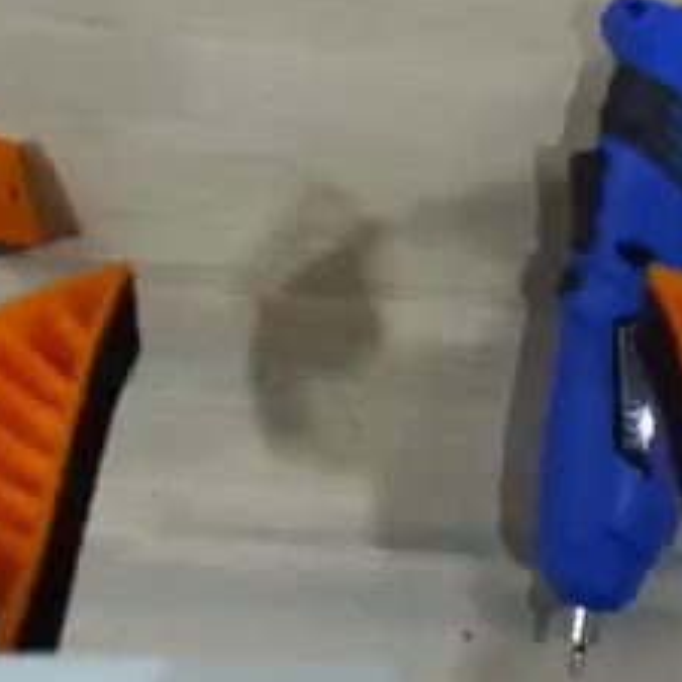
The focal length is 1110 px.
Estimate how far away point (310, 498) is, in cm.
40.1
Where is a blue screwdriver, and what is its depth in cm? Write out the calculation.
Pixel: (653, 180)
Opposite edges: (608, 610), (668, 4)
Size in pixels = √((668 − 608)² + (610 − 4)²) = 609 px
Physical size ≈ 20.2 cm
Depth = focal length × physical size ÷ size in pixels = 1110 × 20.2 ÷ 609 = 36.8 cm
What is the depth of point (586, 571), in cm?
35.9
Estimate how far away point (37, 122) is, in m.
0.406
